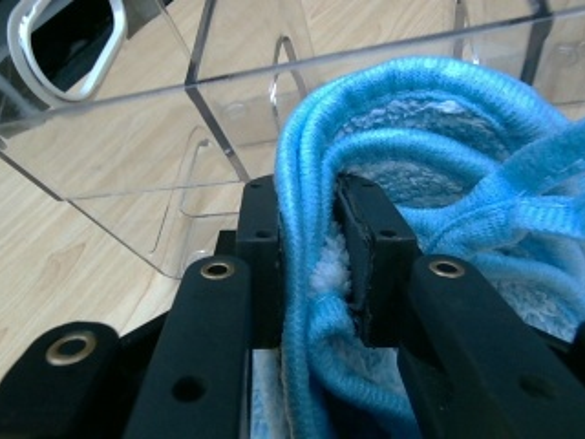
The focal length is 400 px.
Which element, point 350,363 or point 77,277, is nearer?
point 350,363

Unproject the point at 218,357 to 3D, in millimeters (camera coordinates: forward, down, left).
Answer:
(53, 19, 10)

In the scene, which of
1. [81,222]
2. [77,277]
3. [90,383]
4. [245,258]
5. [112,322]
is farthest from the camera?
[81,222]

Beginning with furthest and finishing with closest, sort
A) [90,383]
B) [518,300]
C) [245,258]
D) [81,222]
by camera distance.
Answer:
[81,222], [518,300], [245,258], [90,383]

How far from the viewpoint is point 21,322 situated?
235 mm

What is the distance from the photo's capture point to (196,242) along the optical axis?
9.08 inches

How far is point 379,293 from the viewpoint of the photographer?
0.263ft

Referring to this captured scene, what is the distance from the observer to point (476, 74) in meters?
0.102

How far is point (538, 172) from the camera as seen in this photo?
0.094 m

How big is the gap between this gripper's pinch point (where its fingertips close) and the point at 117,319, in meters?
0.157

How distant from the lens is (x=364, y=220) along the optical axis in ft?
0.282

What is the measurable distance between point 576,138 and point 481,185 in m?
0.021

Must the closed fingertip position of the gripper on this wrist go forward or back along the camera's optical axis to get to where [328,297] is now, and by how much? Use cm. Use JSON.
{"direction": "back", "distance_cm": 2.2}

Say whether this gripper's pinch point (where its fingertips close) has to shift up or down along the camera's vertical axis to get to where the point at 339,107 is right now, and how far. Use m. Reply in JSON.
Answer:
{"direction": "up", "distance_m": 0.031}

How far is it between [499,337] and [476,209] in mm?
52

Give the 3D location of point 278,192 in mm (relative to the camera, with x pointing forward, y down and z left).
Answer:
(98, -7, 3)

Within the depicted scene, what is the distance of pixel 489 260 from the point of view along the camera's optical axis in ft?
0.337

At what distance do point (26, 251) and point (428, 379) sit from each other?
291mm

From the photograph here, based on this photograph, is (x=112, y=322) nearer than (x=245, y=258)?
No

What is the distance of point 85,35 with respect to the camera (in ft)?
6.046

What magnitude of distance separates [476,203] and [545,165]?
0.017 m

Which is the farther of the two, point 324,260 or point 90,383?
point 324,260

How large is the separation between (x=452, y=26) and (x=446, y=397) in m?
0.281

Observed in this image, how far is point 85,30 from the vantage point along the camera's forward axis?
1.827 m

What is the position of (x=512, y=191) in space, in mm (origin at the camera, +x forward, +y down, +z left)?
(98, -7, -54)

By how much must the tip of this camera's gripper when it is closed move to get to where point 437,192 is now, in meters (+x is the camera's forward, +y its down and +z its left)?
(0.002, -0.010, -0.034)
